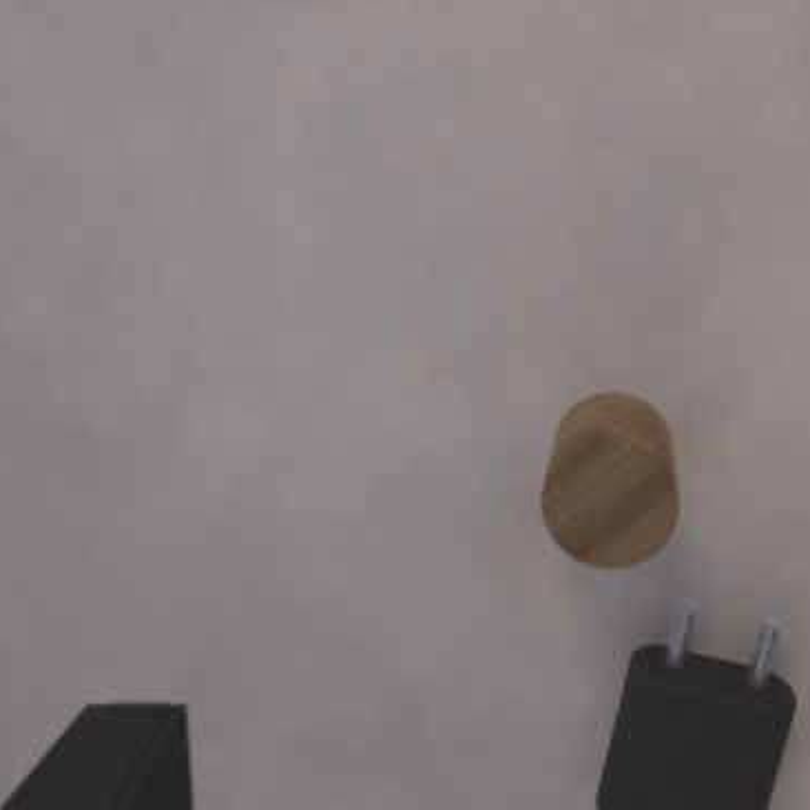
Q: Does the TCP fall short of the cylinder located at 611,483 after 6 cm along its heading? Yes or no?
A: yes
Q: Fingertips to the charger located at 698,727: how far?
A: 13.5 cm
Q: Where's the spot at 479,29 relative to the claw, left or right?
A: left
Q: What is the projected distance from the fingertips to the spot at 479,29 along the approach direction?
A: 13.8 cm
